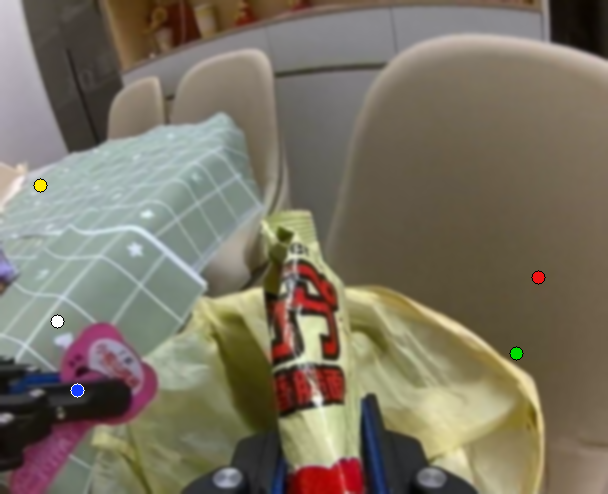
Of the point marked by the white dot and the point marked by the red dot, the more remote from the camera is the point marked by the red dot.
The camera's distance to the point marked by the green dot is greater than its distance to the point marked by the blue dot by 21.4 cm.
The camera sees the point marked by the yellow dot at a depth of 67.7 cm.
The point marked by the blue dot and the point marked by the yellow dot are 75.8 cm apart.
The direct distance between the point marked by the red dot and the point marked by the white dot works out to 42.3 cm.
